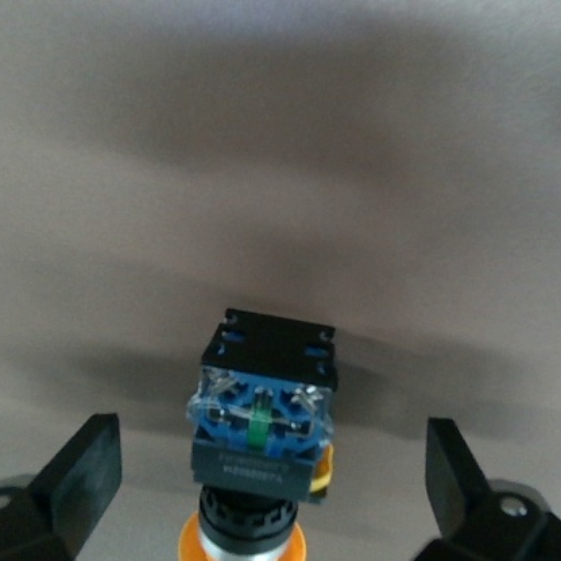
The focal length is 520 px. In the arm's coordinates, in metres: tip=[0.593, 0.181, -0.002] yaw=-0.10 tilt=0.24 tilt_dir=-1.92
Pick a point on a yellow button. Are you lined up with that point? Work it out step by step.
Yellow button: pixel (262, 432)
Spot straight below the gripper: (277, 429)
Gap right in the picture ≈ -0.001 m
Gap up in the picture ≈ 0.020 m
Picture right, in the arm's axes = (cos(yaw), sin(yaw)) = (cos(-0.10), sin(-0.10)) = (0.995, -0.100)
Picture up, in the arm's axes = (-sin(yaw), cos(yaw)) = (0.100, 0.995)
Move = gap right × picture right + gap up × picture up = -0.001 × (0.995, -0.100) + 0.020 × (0.100, 0.995) = (0.001, 0.020) m
Target = tip + move = (0.593, 0.181) + (0.001, 0.020) = (0.594, 0.201) m
Length of the move = √(0.001² + 0.020²) = 0.02002 m
Lined up (within 0.02 m)? 0.02002 ≥ 0.02, so no
